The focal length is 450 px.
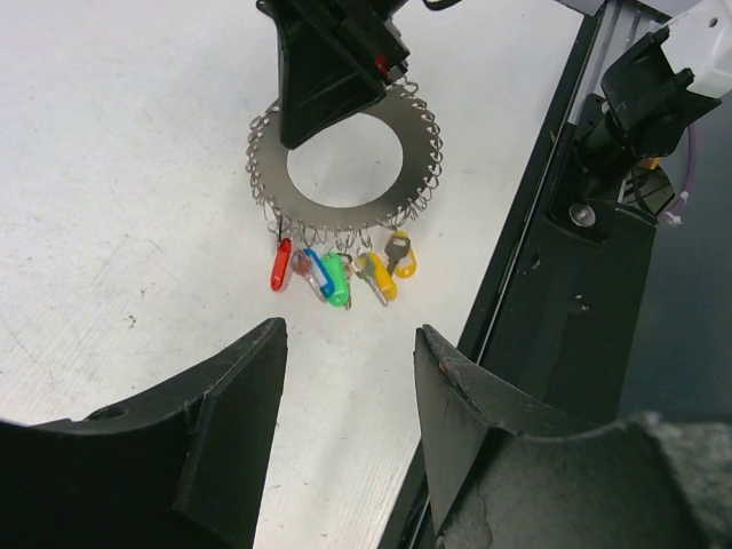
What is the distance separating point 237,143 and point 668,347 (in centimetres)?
48.3

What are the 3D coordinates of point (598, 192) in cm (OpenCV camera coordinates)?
(25.8, -9.5, 49.0)

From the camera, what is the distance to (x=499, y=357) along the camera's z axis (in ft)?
1.38

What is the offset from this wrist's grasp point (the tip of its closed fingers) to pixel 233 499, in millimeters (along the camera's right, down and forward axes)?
(-22, 29, -55)

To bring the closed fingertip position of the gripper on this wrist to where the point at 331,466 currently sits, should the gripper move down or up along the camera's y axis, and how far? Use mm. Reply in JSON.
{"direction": "down", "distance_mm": 134}

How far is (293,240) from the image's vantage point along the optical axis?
41.9cm

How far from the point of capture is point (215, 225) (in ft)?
1.39

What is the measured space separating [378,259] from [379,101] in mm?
176

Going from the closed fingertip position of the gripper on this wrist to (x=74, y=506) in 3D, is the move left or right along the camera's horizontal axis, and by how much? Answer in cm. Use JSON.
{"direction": "left", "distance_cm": 2.7}

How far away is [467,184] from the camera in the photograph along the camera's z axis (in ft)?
1.58

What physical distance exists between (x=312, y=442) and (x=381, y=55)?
0.29 m

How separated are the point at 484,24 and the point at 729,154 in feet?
1.14

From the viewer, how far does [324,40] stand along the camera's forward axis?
0.24 meters

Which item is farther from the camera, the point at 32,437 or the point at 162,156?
the point at 162,156

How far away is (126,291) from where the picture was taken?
0.39m

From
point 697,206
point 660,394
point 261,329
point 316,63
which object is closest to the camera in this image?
point 261,329

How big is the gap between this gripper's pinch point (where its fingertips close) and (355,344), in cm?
25.6

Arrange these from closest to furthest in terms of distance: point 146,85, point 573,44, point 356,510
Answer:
point 356,510 < point 146,85 < point 573,44

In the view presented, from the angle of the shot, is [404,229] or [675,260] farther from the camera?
[675,260]

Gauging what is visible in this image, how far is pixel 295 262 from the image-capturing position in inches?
16.44

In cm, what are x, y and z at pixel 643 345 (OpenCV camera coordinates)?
(28.0, 6.6, 44.5)

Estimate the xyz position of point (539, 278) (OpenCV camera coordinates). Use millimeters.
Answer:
(178, -1, 455)

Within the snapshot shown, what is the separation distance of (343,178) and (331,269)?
109 millimetres

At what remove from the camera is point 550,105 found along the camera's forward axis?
21.40 inches

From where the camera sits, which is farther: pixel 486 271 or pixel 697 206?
pixel 697 206

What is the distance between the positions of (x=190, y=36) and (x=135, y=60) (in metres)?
0.07

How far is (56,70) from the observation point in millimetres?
457
